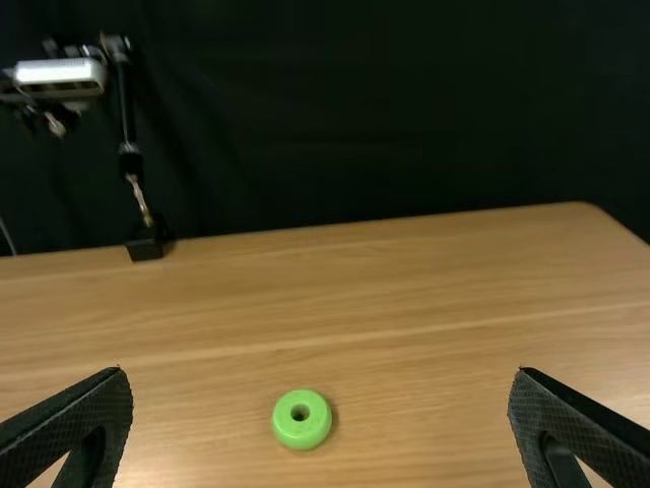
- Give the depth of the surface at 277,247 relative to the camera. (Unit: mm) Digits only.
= 587
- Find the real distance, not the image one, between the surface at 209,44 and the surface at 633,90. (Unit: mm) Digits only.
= 663
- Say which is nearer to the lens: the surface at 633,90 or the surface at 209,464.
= surface at 209,464
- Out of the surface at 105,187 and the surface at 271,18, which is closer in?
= surface at 271,18
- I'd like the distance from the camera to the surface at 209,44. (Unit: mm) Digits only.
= 587
